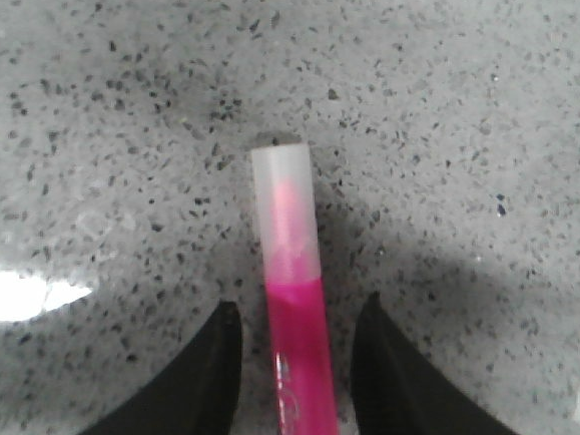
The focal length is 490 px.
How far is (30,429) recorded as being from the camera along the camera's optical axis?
12.9cm

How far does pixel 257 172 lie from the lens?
135 millimetres

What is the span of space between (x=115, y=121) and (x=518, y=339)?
0.450 feet

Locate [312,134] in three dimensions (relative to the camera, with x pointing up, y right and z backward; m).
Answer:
(0.024, 0.006, -0.141)

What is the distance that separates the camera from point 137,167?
13.1 centimetres

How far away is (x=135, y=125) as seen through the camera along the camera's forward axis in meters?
0.130

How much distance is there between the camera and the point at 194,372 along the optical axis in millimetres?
86

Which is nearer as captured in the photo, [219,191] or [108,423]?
[108,423]

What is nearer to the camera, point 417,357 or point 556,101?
point 417,357

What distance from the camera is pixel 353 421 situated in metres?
0.148

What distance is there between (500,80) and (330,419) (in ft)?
0.368

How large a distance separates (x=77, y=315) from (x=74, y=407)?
0.077 feet

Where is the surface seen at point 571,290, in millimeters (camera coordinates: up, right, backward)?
(-24, 92, -162)

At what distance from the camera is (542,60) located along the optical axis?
0.509ft

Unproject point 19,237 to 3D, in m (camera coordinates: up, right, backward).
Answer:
(-0.005, -0.067, -0.126)

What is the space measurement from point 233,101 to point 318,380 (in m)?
0.078

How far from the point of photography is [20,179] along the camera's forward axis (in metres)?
0.125

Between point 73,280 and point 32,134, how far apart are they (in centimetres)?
3.8

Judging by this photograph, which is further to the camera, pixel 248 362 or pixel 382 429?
pixel 248 362

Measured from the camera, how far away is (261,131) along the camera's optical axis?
138mm

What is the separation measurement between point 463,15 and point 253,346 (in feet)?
0.382

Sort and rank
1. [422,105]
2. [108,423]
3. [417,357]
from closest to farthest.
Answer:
1. [108,423]
2. [417,357]
3. [422,105]

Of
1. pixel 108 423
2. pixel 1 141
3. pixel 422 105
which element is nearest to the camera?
pixel 108 423
